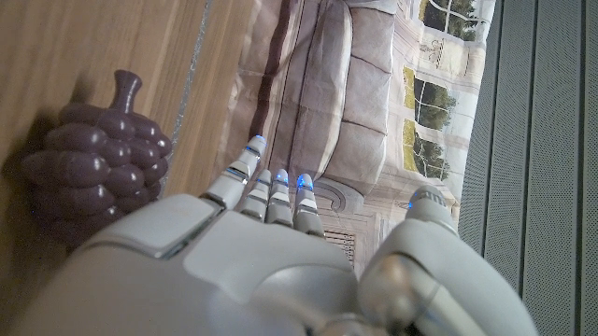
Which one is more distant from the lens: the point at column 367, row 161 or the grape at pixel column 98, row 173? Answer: point at column 367, row 161
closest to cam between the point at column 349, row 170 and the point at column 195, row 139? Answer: point at column 195, row 139
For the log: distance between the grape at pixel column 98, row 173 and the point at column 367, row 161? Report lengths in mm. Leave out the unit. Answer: 543
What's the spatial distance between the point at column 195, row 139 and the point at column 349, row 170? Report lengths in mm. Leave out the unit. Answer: 381
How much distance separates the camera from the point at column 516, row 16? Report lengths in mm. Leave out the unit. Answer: 1380
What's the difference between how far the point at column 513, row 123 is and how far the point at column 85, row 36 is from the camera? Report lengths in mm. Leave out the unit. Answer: 1125
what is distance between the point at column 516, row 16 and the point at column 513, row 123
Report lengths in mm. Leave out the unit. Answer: 703
